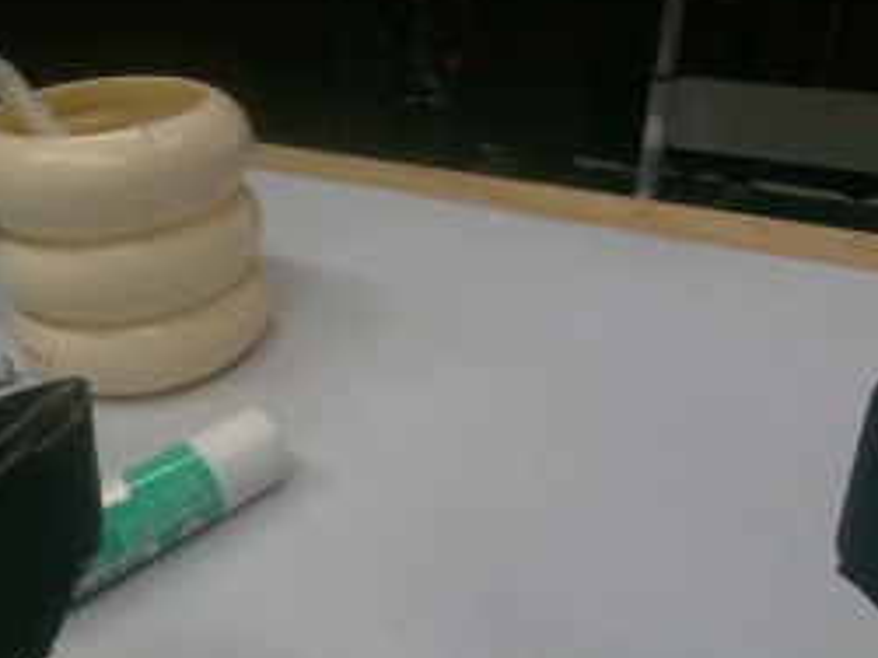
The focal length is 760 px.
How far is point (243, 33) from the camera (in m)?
1.556
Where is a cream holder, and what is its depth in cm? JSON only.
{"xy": [117, 201], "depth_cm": 24.3}
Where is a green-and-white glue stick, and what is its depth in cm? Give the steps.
Position in the image: (173, 495)
Endpoints: (145, 464), (188, 536)
Size in pixels = √((188 - 145)² + (536 - 464)²) = 84 px
True size ≈ 2.4 cm
Depth = focal length × true size / size in pixels = 760 × 2.4 / 84 = 21.7 cm
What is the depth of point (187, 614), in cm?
20.6
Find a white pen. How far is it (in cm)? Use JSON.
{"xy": [1, 78], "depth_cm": 27.0}
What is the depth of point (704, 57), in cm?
161.1
